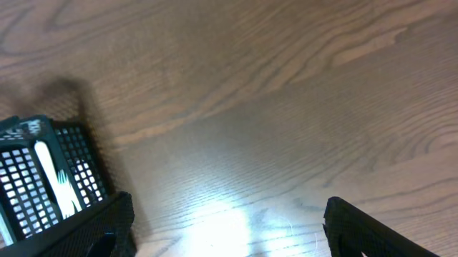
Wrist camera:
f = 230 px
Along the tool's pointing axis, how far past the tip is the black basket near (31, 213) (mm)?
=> Still 206 mm.
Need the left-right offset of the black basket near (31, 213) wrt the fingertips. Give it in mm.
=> Close to 318 mm to the left.
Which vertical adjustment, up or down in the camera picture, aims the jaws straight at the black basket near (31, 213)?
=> Go down.
